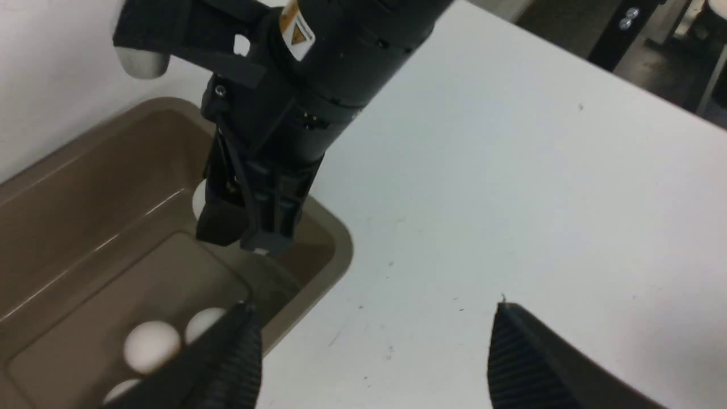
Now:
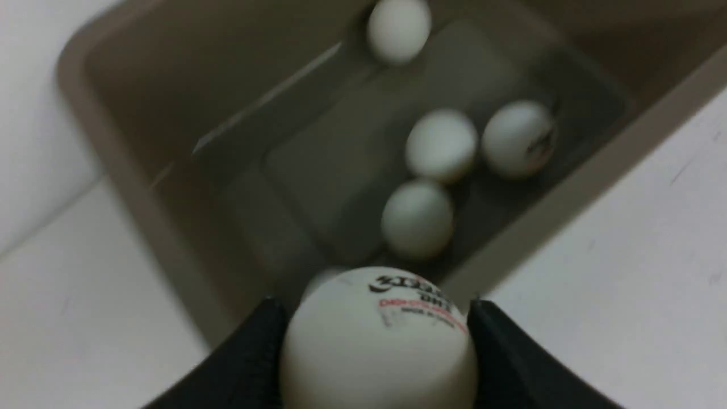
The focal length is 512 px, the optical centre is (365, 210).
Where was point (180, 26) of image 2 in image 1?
out of view
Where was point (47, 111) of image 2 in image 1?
out of view
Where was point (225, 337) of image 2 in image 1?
on the gripper
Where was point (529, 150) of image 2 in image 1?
hidden
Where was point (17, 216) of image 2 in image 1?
out of view
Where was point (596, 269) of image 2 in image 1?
out of view
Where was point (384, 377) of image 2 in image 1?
out of view
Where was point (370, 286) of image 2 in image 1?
out of view
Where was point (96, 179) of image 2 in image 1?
out of view
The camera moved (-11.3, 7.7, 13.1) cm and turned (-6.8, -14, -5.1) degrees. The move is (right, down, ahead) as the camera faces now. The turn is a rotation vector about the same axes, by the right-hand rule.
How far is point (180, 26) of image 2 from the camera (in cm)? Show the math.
Same point in image 1: out of view, so can't triangulate
Estimated depth ~ 27.9 cm
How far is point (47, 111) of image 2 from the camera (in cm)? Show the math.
Same point in image 1: out of view, so can't triangulate
Estimated depth ~ 28.7 cm
